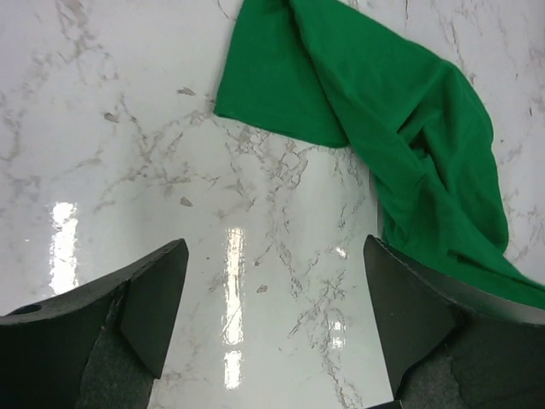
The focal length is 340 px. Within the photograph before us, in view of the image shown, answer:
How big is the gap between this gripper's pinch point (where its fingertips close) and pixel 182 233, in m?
0.147

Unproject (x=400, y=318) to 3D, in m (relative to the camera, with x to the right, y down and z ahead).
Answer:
(0.040, 0.036, 0.107)

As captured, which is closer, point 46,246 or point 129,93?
point 46,246

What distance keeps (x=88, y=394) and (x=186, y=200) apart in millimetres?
209

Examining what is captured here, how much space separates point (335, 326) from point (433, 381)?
10.43 inches

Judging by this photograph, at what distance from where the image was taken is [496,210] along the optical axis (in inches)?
13.50

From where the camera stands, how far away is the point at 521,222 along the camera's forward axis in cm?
46.2

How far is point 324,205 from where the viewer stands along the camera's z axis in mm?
331

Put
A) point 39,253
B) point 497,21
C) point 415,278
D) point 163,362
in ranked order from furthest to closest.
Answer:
1. point 497,21
2. point 39,253
3. point 163,362
4. point 415,278

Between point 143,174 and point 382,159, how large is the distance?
213 mm

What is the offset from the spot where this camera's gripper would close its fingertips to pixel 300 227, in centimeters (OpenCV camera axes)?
(2.4, 0.3, 17.0)

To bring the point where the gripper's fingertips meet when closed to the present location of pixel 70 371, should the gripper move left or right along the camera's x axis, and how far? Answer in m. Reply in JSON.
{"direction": "left", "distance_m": 0.041}

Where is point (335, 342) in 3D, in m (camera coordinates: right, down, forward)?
(0.059, 0.138, 0.337)

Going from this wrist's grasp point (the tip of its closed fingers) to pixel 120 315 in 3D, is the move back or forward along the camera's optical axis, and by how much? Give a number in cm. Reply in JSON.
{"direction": "back", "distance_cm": 6.1}

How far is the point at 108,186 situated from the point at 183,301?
4.30 inches

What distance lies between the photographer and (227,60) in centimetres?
28.5

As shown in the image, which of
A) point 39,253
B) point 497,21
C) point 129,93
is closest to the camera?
point 39,253

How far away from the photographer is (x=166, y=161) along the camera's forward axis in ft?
0.885

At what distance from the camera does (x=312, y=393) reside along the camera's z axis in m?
0.328

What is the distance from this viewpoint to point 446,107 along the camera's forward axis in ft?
1.107

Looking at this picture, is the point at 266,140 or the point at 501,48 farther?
the point at 501,48

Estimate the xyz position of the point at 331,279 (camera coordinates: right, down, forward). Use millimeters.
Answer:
(55, 74, 335)

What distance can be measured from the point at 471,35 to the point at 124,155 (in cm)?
43.5

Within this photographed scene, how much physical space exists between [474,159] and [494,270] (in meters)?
0.121

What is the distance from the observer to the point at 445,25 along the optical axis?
1.307 ft

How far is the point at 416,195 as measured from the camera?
31.9 centimetres
